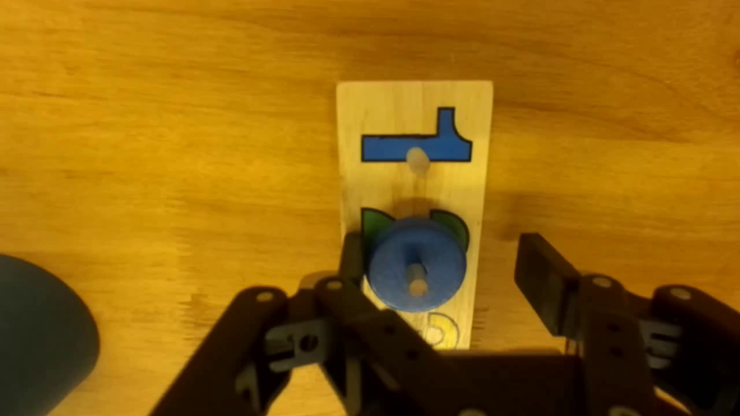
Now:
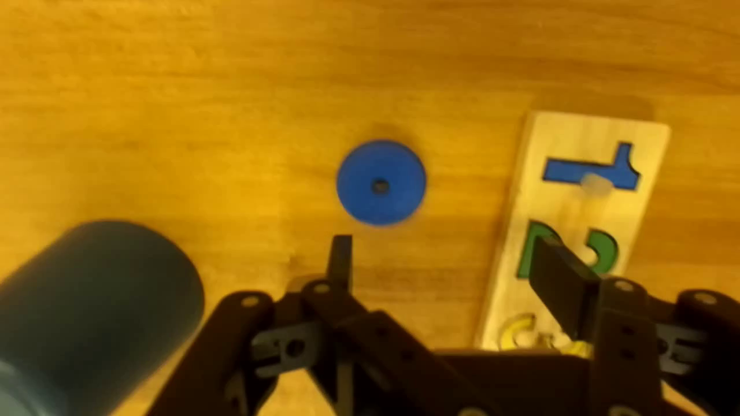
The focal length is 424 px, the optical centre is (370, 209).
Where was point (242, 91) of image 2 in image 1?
[125, 115]
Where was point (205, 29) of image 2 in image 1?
[76, 44]
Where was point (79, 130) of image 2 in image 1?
out of view
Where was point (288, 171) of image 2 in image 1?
[184, 205]
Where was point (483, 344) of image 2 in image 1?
hidden
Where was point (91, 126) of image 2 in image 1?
out of view
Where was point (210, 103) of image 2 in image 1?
[88, 128]
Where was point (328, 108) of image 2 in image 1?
[224, 138]
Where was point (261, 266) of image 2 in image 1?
[159, 305]
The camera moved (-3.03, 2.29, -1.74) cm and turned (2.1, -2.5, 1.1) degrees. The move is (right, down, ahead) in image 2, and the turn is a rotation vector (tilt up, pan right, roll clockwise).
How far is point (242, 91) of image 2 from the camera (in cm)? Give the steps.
Match in image 1: (125, 115)
Lens distortion: small
Without the rotation = (125, 115) rotated by (-2.1, 2.5, -1.1) degrees = (149, 138)
Disparity in x = 149 - 242 = -93 px
Pixels from centre = 149 - 370 = -221 px
Depth = (focal length * move right - pixels from centre * move ahead) / disparity = (424 * (-3.03) - (-221) * (-1.74)) / (-93) = (-1284.72 - 384.54) / (-93) = -1669.26 / (-93) = 17.9 cm
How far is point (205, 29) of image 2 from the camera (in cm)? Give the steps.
Match in image 1: (76, 44)
Lens distortion: small
Without the rotation = (76, 44) rotated by (-2.1, 2.5, -1.1) degrees = (103, 71)
Disparity in x = 103 - 205 = -102 px
Pixels from centre = 103 - 370 = -267 px
Depth = (focal length * move right - pixels from centre * move ahead) / disparity = (424 * (-3.03) - (-267) * (-1.74)) / (-102) = (-1284.72 - 464.58) / (-102) = -1749.3 / (-102) = 17.1 cm
